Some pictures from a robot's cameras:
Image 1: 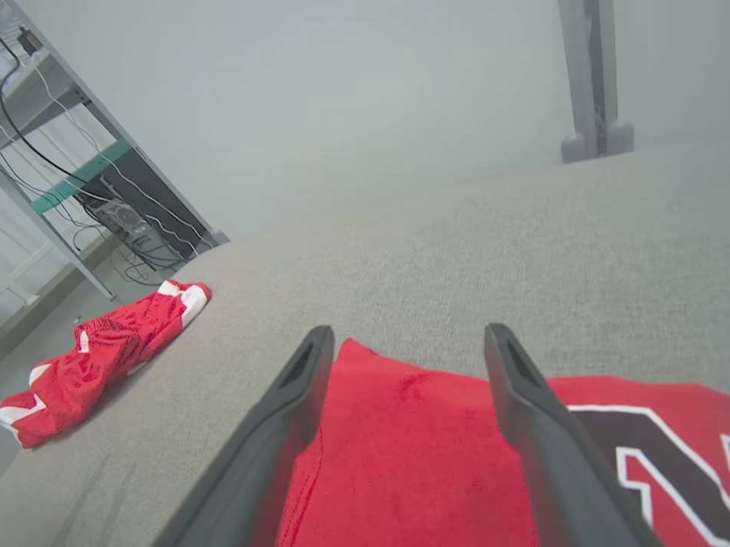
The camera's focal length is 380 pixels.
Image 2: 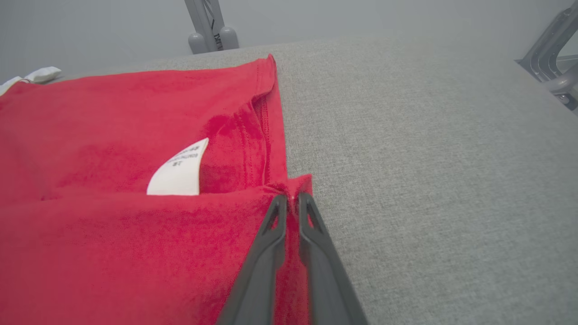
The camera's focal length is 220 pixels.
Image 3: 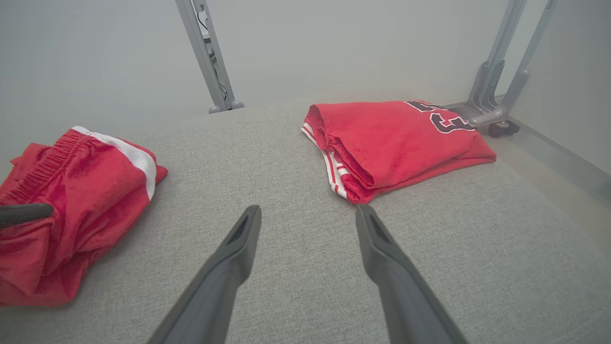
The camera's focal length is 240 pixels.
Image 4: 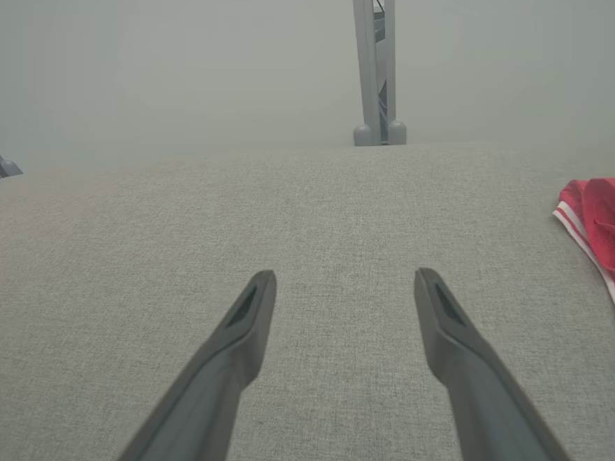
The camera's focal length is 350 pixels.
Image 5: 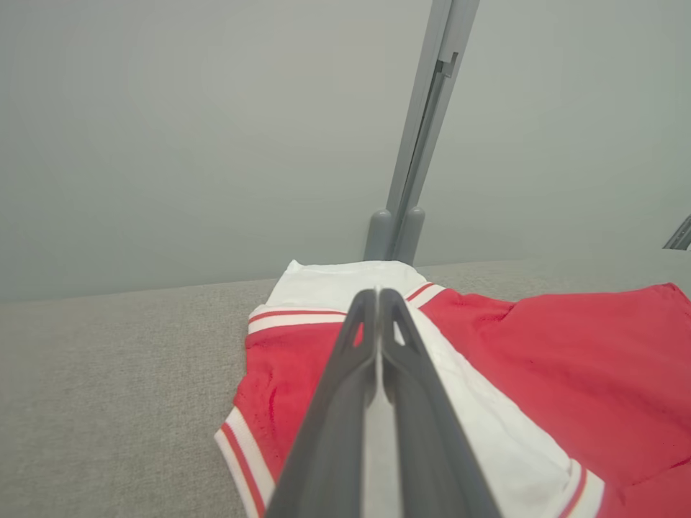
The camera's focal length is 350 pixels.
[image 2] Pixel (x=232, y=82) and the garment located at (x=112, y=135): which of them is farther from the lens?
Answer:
Pixel (x=232, y=82).
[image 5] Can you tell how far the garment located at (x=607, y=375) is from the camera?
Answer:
8.5 in.
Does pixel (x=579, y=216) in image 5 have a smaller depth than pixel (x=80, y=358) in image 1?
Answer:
No.
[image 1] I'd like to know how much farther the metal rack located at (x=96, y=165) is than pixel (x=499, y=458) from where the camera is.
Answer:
55.9 in.
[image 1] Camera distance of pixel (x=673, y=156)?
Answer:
11.7 in.
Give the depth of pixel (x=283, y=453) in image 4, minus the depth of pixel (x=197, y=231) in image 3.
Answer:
-2.1 in.
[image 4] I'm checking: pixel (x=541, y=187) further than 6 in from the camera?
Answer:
Yes.
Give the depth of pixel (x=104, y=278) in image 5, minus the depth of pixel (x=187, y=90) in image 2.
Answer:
15.3 in.
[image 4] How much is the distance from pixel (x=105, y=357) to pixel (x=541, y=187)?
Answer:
15.2 in.
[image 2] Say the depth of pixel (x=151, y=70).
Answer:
9.1 in.
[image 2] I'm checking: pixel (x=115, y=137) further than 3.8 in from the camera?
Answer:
Yes.
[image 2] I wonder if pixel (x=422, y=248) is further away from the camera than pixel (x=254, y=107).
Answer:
No.
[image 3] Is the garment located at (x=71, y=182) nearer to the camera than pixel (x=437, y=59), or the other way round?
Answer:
The garment located at (x=71, y=182).
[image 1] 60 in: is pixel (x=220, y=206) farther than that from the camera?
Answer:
No.
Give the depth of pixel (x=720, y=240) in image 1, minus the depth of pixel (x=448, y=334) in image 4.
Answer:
5.1 in.
